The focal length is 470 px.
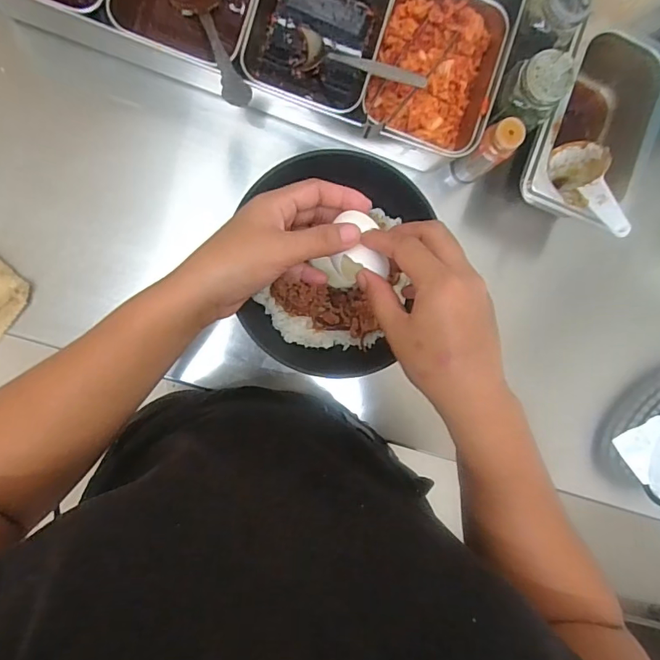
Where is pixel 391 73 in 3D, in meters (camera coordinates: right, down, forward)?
(0.049, -0.205, 0.408)

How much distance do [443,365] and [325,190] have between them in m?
0.147

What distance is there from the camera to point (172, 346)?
30.4 cm

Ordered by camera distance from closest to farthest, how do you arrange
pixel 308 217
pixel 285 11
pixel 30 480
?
pixel 30 480 < pixel 308 217 < pixel 285 11

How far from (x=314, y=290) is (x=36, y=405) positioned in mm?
221

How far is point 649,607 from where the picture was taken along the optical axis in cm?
138.4

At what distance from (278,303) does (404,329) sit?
0.157 m

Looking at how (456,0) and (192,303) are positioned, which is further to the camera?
(456,0)

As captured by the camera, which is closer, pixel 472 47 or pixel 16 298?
pixel 16 298

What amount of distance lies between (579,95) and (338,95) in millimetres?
249

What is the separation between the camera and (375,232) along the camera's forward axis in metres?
0.321

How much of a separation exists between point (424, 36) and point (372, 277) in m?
0.274

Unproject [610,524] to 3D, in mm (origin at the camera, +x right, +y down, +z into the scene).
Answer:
(946, 663, 1581)

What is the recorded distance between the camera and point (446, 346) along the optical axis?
274mm

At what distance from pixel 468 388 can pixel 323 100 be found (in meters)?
0.327

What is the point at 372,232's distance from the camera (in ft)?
1.055

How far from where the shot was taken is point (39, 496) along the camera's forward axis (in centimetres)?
26.3

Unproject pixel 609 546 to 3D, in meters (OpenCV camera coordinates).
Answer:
(0.945, 0.740, 1.582)

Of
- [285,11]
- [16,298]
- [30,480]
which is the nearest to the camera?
[30,480]

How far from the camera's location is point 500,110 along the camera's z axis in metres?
0.433

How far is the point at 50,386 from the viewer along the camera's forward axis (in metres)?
0.274

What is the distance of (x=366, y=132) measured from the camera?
0.408 meters

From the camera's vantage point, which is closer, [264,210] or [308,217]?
[264,210]
